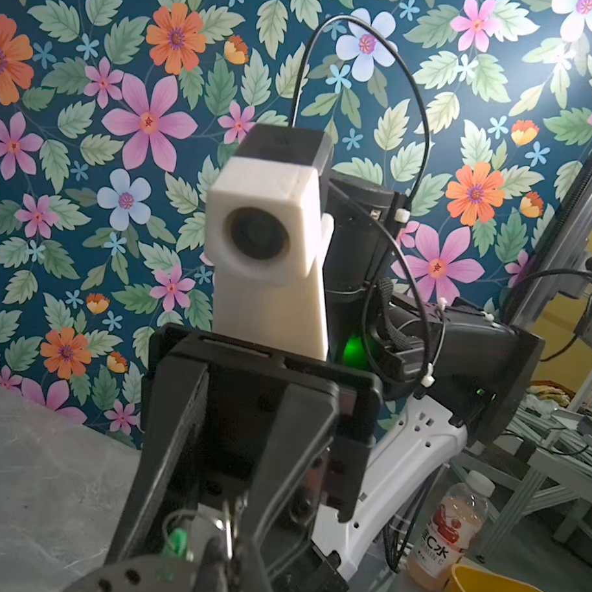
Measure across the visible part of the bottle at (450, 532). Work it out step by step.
Physical size ≈ 20.0 cm
Edge pixels: (419, 585), (484, 476)
Apparent size = √((484 - 419)² + (585 - 476)²) = 127 px
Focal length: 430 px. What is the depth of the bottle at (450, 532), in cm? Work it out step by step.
Depth = focal length × physical size / apparent size = 430 × 20.0 / 127 = 67.7 cm
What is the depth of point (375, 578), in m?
0.683
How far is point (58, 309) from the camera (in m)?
0.740
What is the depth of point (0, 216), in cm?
70.9
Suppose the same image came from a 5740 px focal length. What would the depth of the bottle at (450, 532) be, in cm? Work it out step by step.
Depth = focal length × physical size / apparent size = 5740 × 20.0 / 127 = 903.9 cm
